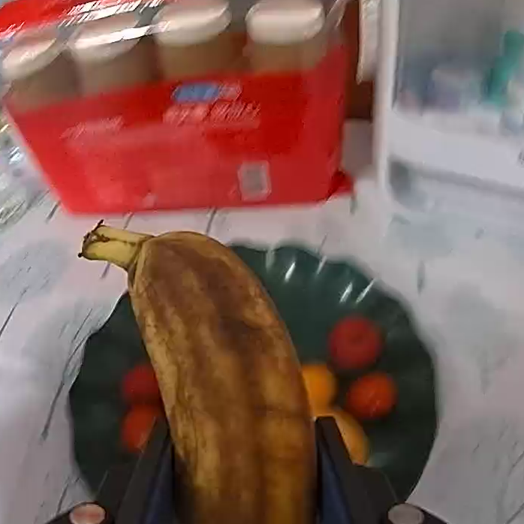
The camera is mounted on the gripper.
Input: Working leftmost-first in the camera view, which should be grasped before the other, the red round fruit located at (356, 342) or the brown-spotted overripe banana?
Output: the brown-spotted overripe banana
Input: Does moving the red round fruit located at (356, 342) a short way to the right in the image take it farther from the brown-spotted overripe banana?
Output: yes
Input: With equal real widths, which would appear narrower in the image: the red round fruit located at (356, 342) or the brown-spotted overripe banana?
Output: the red round fruit
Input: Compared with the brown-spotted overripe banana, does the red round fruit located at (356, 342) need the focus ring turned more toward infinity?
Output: yes
